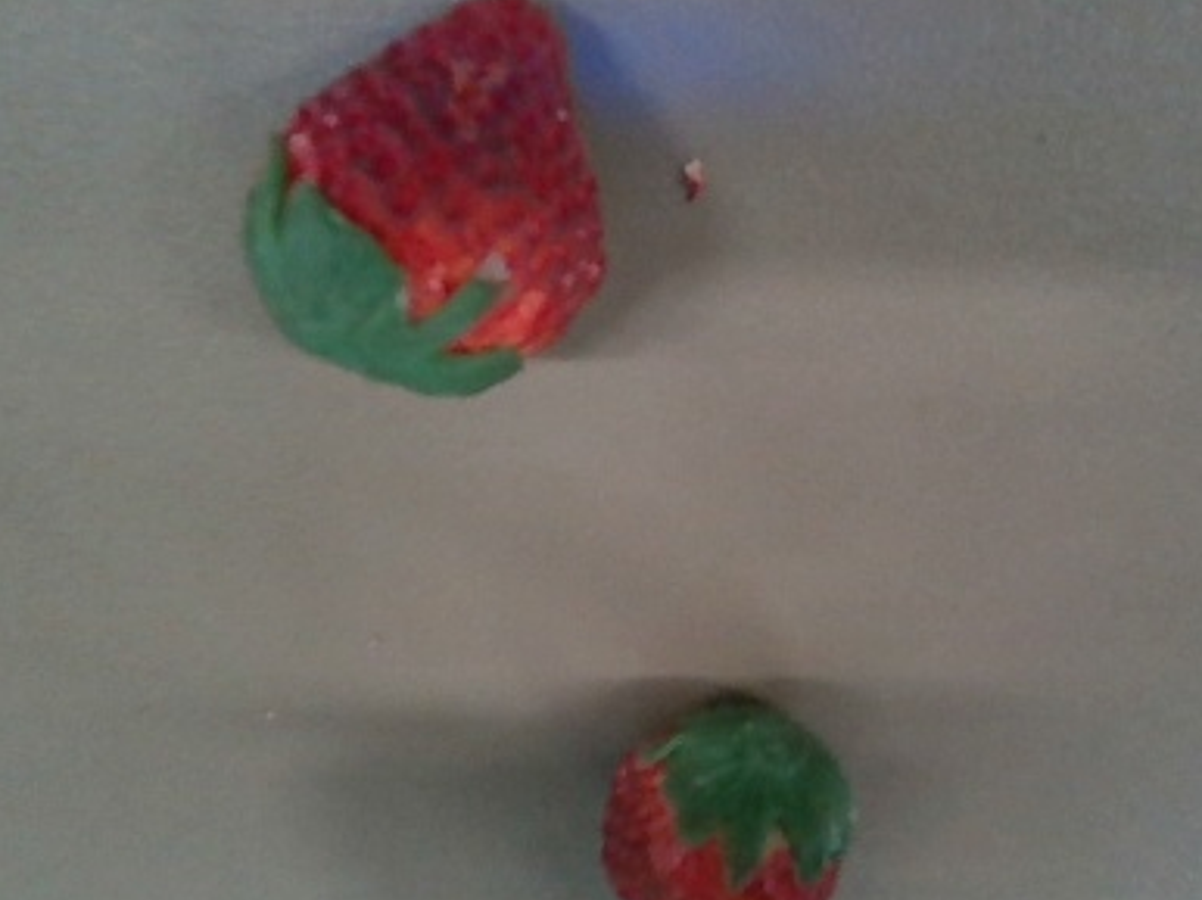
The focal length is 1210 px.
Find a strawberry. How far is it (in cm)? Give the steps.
Location: (425, 210)
Endpoints: (274, 316), (578, 133)
Size in pixels = sqrt((578 - 274)^2 + (316 - 133)^2) = 355 px
Physical size ≈ 3.3 cm
Distance = focal length * physical size / size in pixels = 1210 * 3.3 / 355 = 11.2 cm
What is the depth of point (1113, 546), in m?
0.155
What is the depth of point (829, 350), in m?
0.141
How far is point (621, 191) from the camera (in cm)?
13.1
